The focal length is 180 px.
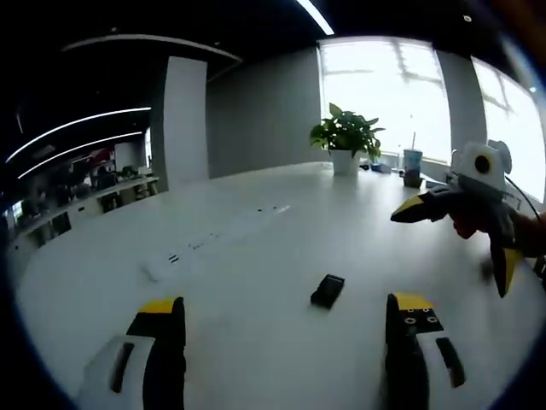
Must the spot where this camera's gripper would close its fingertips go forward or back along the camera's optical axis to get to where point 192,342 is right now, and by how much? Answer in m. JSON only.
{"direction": "back", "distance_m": 0.020}

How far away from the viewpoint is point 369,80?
65.23 inches

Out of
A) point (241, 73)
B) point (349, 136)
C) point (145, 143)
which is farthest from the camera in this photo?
point (145, 143)

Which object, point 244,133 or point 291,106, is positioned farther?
point 244,133

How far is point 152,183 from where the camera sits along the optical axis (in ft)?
5.968

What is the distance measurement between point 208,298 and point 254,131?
283.0 cm

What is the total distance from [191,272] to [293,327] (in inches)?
5.45

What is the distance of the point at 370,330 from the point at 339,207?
0.309 metres

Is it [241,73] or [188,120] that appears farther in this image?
[241,73]

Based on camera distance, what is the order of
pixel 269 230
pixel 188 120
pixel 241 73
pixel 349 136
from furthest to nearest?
1. pixel 241 73
2. pixel 188 120
3. pixel 349 136
4. pixel 269 230

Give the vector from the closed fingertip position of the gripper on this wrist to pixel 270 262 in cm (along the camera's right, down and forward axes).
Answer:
(-1.2, 0.7, 8.9)

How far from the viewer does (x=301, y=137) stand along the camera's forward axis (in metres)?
2.303

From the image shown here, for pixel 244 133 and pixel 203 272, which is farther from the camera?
pixel 244 133

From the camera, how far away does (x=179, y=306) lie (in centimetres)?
8.6

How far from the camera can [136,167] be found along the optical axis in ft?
12.277

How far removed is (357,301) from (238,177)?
84.6 cm

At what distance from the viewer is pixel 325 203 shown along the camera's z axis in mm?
423

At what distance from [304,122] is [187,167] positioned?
5.778 ft

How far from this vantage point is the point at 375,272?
18.0 cm

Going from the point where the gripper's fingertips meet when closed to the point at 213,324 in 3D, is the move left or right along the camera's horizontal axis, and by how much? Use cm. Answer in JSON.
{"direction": "left", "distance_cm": 5.5}

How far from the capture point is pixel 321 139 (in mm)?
867

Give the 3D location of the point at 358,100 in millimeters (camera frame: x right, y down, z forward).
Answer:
(999, -1483, 1853)

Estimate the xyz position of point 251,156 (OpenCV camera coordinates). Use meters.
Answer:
(-0.488, -0.930, 2.775)

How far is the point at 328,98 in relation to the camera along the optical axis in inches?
80.75

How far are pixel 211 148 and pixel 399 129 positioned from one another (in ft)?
10.372

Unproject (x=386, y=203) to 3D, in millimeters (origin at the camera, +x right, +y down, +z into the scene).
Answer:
(274, -29, 415)

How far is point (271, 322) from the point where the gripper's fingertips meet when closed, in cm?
3.9
